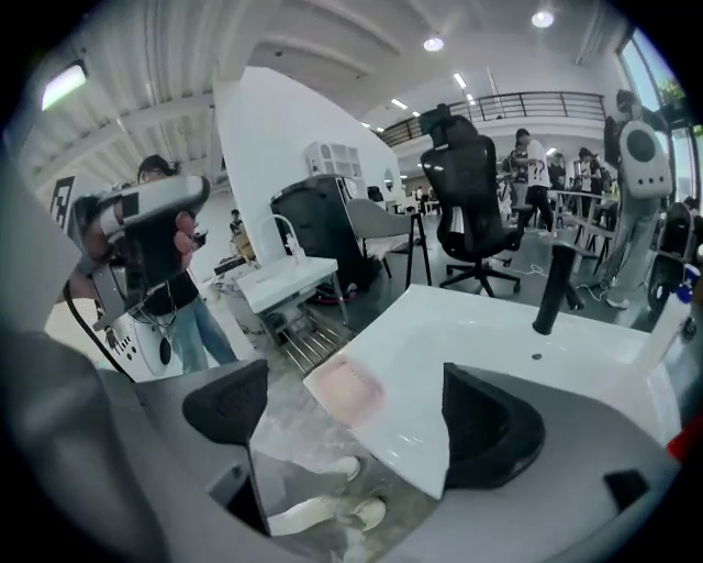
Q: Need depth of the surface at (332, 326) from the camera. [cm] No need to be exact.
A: 121 cm.
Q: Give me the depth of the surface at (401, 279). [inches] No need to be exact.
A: 61 in.
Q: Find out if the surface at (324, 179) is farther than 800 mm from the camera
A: Yes.
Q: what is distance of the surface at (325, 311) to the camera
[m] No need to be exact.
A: 1.38 m.
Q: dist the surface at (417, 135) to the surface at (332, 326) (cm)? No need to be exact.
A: 640 cm.
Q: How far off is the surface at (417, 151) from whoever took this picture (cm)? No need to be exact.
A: 444 cm.
